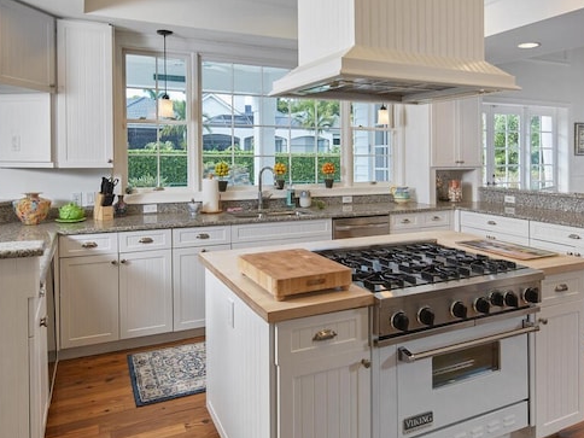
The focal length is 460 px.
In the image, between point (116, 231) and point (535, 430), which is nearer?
point (535, 430)

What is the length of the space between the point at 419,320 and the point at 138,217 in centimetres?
267

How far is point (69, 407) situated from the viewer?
2.64m

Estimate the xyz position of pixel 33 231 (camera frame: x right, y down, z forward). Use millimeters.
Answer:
(-1750, 79, 3085)

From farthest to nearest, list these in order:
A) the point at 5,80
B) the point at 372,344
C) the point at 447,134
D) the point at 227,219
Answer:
the point at 447,134
the point at 227,219
the point at 5,80
the point at 372,344

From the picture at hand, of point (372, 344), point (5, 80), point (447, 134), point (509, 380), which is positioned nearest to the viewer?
point (372, 344)

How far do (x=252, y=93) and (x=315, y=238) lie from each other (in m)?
1.59

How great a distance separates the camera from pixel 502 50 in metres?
4.31

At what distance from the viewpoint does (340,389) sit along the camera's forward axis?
1675 millimetres

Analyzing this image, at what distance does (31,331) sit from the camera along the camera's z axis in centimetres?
174

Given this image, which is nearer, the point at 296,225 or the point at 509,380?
the point at 509,380

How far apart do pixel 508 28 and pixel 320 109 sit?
188cm

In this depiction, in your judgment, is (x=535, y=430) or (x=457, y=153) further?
(x=457, y=153)

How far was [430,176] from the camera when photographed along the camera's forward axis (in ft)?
15.9

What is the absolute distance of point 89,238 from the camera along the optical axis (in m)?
3.19

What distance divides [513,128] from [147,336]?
17.3ft

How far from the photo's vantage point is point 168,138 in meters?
4.14

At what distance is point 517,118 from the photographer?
6.10 metres

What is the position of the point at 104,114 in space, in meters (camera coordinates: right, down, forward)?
(-1.49, -0.83, 3.58)

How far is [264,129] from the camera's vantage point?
14.8 feet

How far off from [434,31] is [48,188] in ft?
10.5

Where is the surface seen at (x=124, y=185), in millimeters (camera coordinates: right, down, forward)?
(-1446, -295, 3933)

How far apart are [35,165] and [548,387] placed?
3.60 meters
